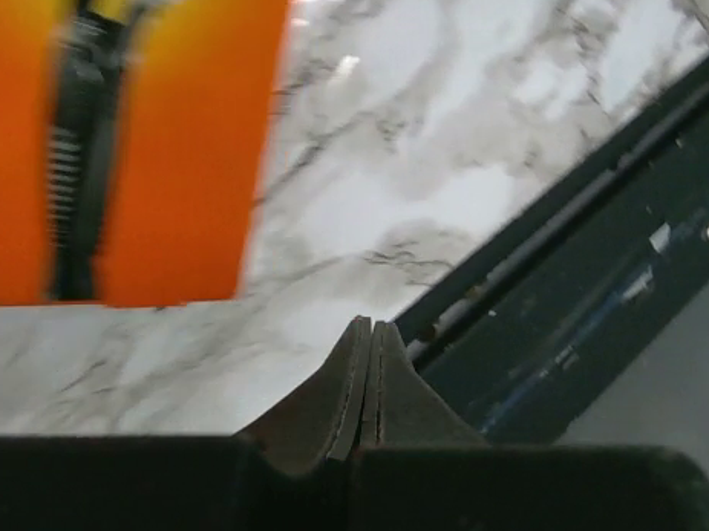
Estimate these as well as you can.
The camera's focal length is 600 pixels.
Point (386, 22) and point (478, 380): which of them is farther from the lens?
point (478, 380)
Please tell me the depth of point (512, 369) as seen from the camera.
approx. 29 cm
Identify the one closer to the camera: point (564, 78) or point (51, 6).
point (51, 6)
From the camera's point of view, is point (654, 283) or point (320, 143) farther away?
point (654, 283)
Estimate the real-world distance between point (654, 283) and point (51, 6).
approx. 32 cm
